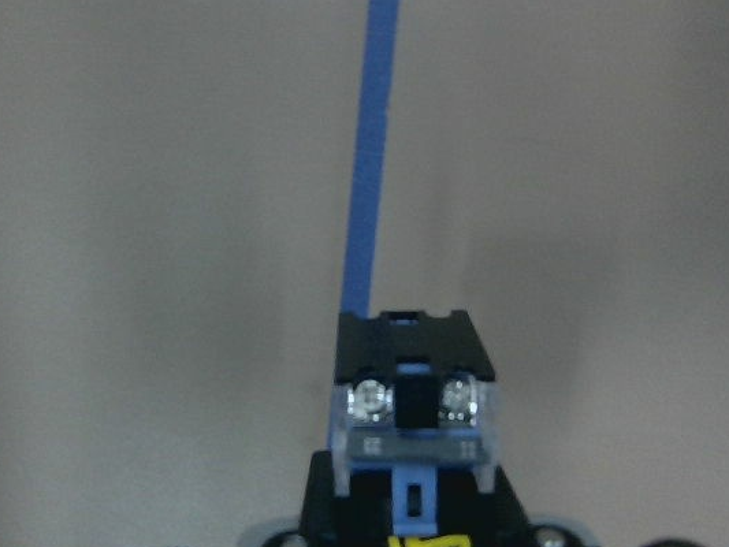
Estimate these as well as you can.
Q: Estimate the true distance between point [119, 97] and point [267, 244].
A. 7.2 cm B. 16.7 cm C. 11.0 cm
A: A
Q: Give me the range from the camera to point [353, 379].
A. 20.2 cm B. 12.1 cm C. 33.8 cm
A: B
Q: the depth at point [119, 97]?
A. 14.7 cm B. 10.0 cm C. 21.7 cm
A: C
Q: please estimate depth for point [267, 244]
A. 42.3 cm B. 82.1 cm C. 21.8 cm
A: C
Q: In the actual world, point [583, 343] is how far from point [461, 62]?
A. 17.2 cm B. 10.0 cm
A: B
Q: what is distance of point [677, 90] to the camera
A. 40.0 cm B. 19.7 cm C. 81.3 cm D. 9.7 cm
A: B
